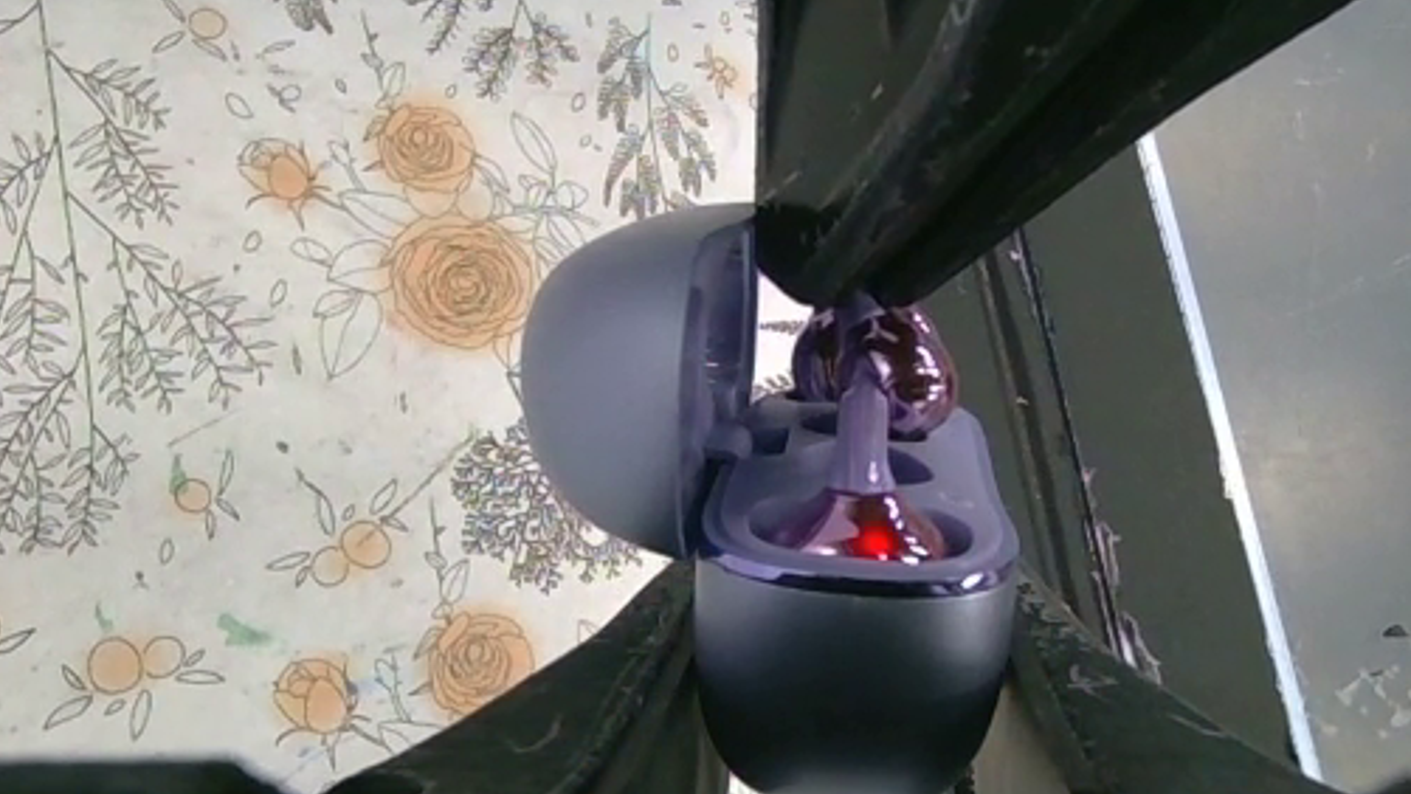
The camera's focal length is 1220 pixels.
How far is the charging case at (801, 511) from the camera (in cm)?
10.1
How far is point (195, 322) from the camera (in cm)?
30.8
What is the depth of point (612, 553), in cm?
33.4
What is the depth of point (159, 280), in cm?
30.8
